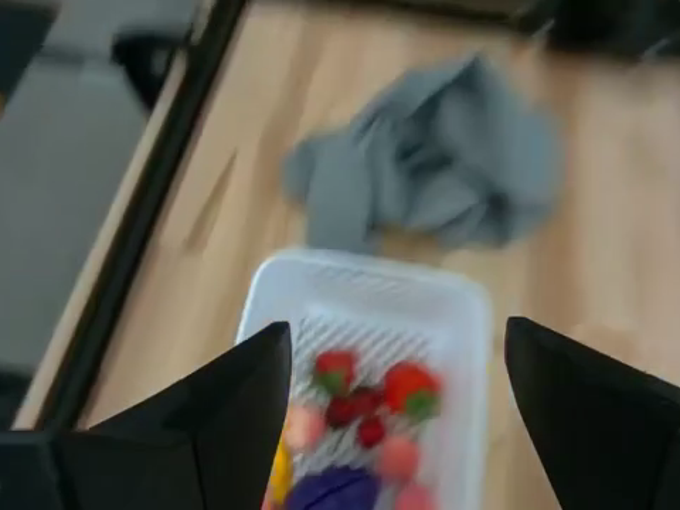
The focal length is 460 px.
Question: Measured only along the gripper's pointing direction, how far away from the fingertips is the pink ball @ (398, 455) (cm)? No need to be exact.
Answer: 15

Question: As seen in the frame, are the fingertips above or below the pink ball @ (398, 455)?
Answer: above

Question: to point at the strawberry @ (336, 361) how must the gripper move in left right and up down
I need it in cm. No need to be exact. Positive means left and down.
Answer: 2, 13

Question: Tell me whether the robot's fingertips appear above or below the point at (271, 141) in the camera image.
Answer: below

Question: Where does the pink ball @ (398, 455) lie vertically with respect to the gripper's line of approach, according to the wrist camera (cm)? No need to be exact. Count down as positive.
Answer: 17

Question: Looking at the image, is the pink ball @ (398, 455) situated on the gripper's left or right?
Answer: right

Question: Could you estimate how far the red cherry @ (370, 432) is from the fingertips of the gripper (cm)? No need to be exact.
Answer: 23

